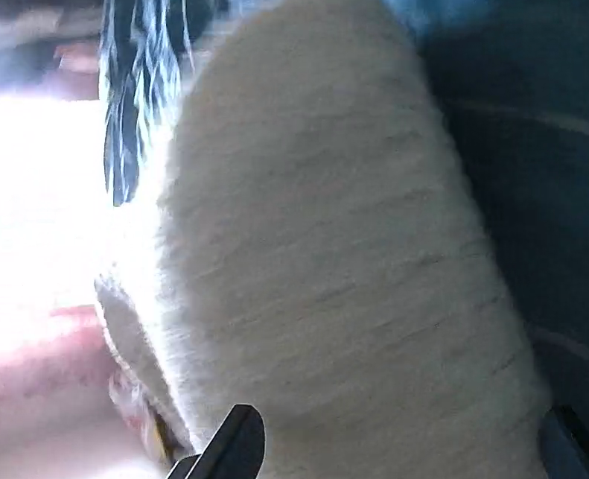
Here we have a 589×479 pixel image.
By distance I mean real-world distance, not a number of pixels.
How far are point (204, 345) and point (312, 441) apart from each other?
0.130ft

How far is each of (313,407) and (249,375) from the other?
0.064 feet

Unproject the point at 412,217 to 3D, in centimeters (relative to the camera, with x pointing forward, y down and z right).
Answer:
(11.9, -0.6, 3.0)

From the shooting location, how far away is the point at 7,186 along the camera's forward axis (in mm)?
1945

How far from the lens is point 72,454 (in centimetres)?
206.0

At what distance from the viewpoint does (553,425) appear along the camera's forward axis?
9.9 centimetres

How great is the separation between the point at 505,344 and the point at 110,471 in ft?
7.737

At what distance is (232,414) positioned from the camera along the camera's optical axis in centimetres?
11.0

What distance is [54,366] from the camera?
2.223 meters

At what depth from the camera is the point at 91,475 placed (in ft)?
6.399

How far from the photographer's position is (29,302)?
6.696 feet

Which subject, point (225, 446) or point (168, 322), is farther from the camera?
point (168, 322)

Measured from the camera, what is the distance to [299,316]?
0.119 meters

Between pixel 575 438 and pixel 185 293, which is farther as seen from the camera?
pixel 185 293

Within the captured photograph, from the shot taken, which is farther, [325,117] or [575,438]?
[325,117]

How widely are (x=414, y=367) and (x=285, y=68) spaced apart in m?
0.087

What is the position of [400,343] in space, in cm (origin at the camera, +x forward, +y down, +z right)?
(11.4, 2.6, 2.6)

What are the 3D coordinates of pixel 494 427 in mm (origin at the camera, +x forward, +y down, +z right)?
(110, 50, 52)

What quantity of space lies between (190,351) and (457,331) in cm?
7.5

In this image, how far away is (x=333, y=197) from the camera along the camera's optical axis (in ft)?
0.398
